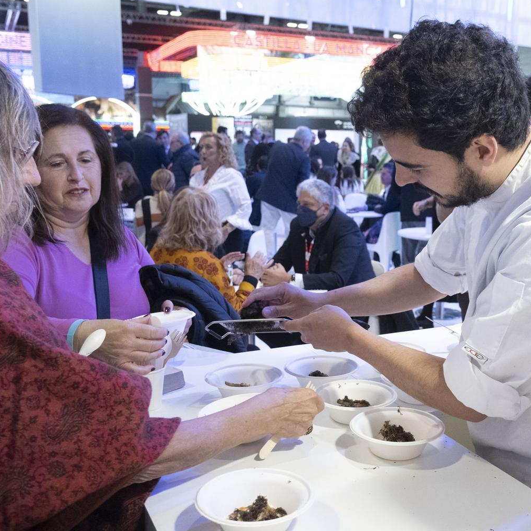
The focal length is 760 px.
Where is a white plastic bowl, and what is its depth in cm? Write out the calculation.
Location: (245, 493)
Opposite edges: (195, 504), (311, 497)
Apparent size = √((311 − 195)² + (504 − 497)²) = 116 px
True size ≈ 16.7 cm
Distance from the camera = focal length × true size / apparent size = 760 × 16.7 / 116 = 109.4 cm
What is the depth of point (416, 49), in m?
1.234
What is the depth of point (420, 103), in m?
1.209
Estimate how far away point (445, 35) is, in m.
1.236
